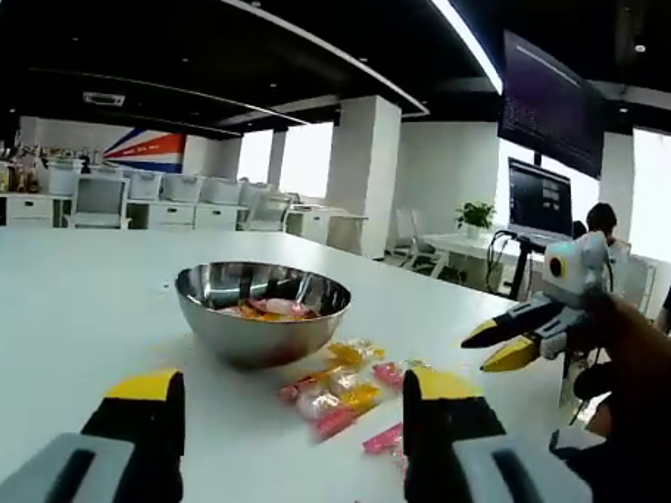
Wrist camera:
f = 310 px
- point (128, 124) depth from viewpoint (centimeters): 558.2
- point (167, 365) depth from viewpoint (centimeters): 28.3
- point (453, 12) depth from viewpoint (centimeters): 180.9
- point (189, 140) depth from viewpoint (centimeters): 608.5
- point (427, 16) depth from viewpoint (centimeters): 232.1
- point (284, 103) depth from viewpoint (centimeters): 517.7
